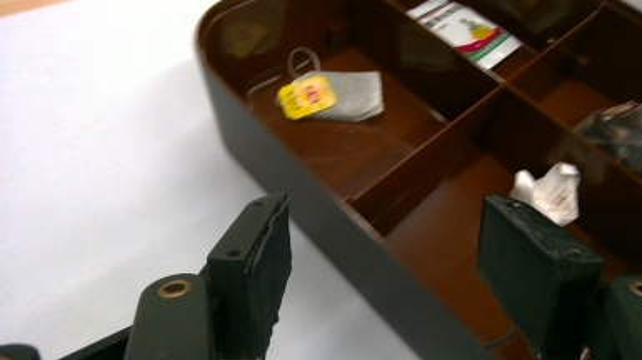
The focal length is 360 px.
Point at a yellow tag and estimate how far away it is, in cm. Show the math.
Location: (307, 95)
Endpoints: (283, 106), (331, 87)
Size in pixels = sqrt((331 - 283)^2 + (106 - 87)^2) = 52 px
Actual size ≈ 3.3 cm
Depth = focal length * actual size / size in pixels = 360 * 3.3 / 52 = 22.8 cm
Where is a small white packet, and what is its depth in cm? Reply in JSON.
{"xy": [549, 194], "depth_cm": 18.9}
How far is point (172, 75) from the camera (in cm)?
23.6
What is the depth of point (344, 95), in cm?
23.2
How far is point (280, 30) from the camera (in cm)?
22.6
